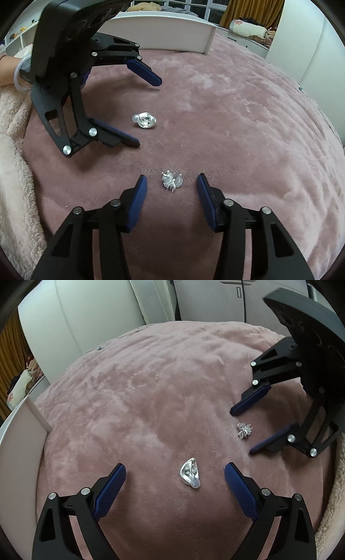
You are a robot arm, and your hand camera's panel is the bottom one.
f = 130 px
Prompt: Could you estimate how far the spiky silver earring @ x=244, y=430 is from the camera? Roughly is fine. Tell me briefly.
Response: Close to 5in.

Prompt: The smooth shell-shaped silver earring @ x=190, y=475 less wide than 1.2in? True or false?
Response: True

